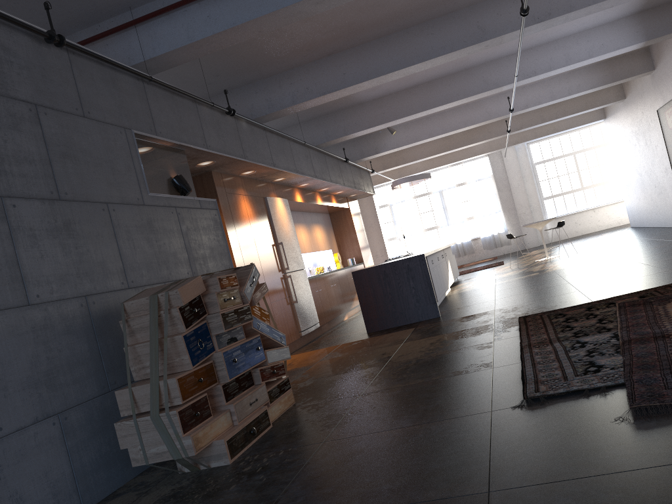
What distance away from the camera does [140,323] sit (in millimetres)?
4008

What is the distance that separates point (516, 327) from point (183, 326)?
3.58m

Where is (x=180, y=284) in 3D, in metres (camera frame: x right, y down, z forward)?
(-1.28, 0.14, 4.11)

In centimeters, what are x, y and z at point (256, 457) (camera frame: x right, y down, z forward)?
(-69, 127, 384)

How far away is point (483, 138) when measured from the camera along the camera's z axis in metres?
16.1

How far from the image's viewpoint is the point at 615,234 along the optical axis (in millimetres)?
16699

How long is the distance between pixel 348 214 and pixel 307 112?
13.6 ft

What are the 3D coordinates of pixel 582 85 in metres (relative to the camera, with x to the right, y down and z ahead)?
(4.86, -3.93, 12.76)

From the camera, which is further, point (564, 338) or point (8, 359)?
point (564, 338)

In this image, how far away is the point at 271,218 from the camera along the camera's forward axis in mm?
9137

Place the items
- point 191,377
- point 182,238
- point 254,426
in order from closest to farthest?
1. point 191,377
2. point 254,426
3. point 182,238

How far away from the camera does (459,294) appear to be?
36.6 feet

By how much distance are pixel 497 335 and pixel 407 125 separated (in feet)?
28.7

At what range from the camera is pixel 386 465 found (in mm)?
3071

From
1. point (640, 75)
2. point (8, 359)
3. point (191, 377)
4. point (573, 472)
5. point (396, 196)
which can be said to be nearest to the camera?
point (573, 472)

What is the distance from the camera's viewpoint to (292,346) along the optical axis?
8.89 m

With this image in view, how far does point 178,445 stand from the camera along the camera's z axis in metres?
3.65

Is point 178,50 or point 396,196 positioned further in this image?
point 396,196

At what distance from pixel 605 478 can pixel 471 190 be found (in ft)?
65.6

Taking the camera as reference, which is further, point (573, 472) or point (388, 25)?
point (388, 25)

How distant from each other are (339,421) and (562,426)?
1.73 metres

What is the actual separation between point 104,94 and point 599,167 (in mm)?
19411

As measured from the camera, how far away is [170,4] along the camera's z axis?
548 cm
